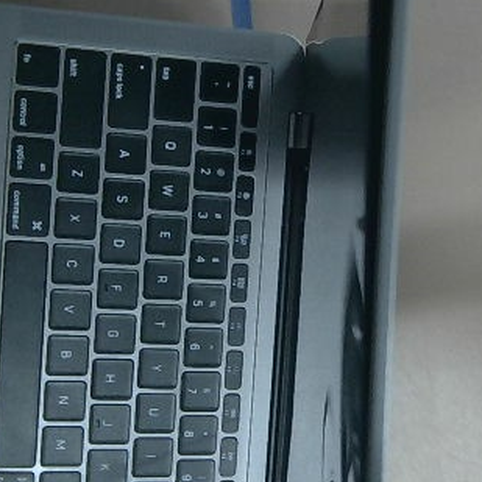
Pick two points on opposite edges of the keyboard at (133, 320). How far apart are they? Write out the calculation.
Actual span: about 9.8 cm
Opposite edges: (0, 313), (251, 328)
Span in pixels = sqrt((251 - 0)^2 + (328 - 313)^2) = 251 px
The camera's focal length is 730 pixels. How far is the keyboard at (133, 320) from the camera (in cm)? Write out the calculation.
Depth = focal length * actual span / span in pixels = 730 * 9.8 / 251 = 28.5 cm
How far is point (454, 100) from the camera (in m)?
0.391
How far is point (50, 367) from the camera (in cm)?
28.4
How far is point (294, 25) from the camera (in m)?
0.358
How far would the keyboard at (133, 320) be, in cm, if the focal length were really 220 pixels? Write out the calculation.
Depth = focal length * actual span / span in pixels = 220 * 9.8 / 251 = 8.6 cm
